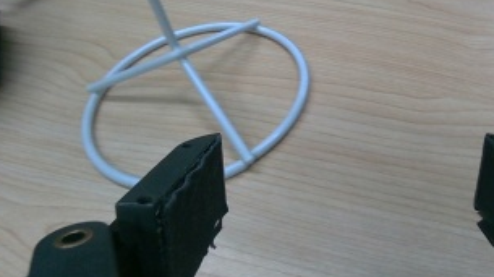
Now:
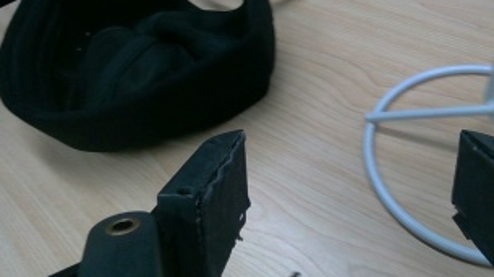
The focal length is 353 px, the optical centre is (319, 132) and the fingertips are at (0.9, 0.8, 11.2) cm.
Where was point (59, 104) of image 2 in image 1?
out of view
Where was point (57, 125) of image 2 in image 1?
out of view
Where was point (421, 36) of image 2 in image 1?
[168, 7]
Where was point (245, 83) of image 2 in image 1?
out of view
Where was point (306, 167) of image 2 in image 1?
[25, 148]
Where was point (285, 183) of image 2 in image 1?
[0, 168]
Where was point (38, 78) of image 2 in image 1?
out of view
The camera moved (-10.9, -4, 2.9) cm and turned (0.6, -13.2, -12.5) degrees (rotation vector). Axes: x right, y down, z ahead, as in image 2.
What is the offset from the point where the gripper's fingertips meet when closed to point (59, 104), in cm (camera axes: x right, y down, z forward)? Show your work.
Match in image 1: out of view, so can't triangulate
Estimated depth: about 24.9 cm
Right of the camera: about -18.6 cm
Down from the camera: about -2.0 cm
Offset = (right, down, depth) - fingertips = (-18.6, -2.0, 24.9) - (0.9, 0.8, 11.2) = (-19.5, -2.8, 13.7) cm
Between the fingers? no
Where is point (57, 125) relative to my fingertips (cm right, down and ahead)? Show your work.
Match in image 1: out of view, so can't triangulate
Estimated depth: about 19.7 cm
Right of the camera: about -14.8 cm
Down from the camera: about -0.4 cm
Offset = (right, down, depth) - fingertips = (-14.8, -0.4, 19.7) - (0.9, 0.8, 11.2) = (-15.7, -1.2, 8.5) cm
Between the fingers? no
